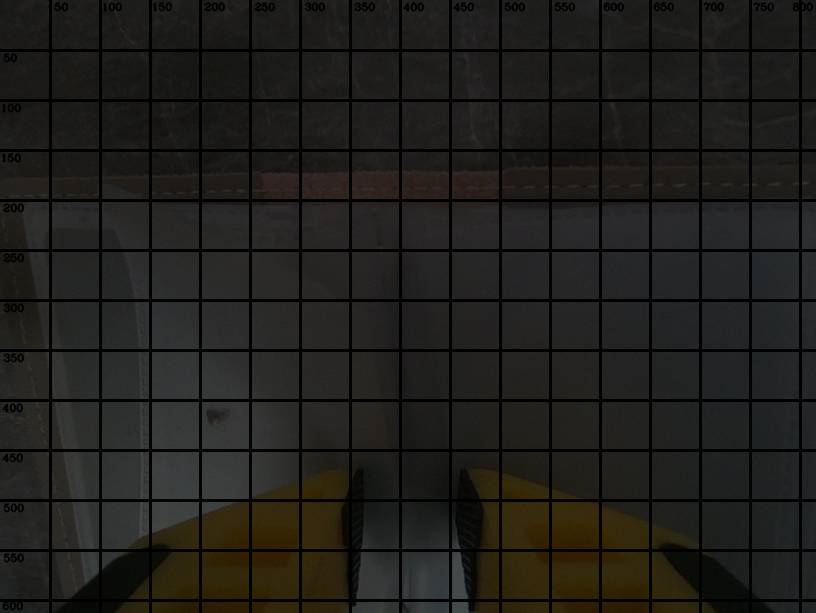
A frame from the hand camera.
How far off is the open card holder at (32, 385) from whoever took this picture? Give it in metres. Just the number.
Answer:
0.118
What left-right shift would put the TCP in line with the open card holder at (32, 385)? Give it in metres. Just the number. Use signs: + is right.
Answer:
-0.091
